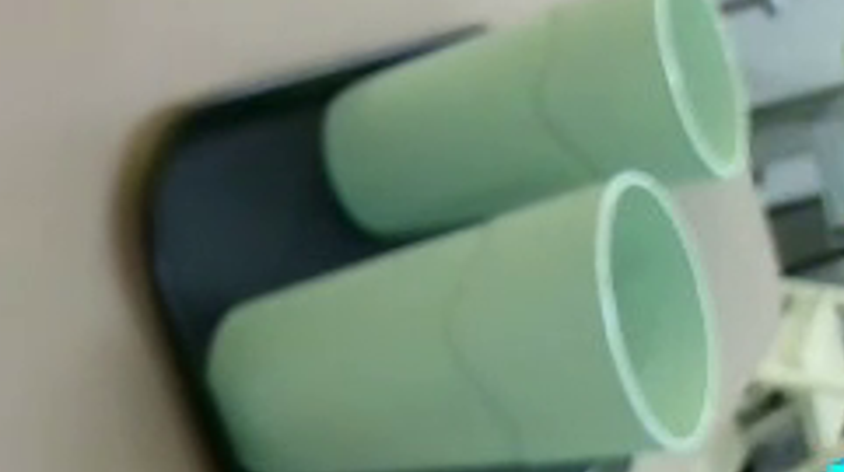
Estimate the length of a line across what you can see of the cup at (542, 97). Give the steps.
True span ≈ 17.3 cm
Edge pixels: (324, 138), (734, 62)
Span in pixels = √((734 - 324)² + (138 - 62)²) = 417 px
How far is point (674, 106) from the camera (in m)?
0.447
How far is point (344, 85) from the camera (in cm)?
54.4
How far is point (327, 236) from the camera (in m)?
0.522
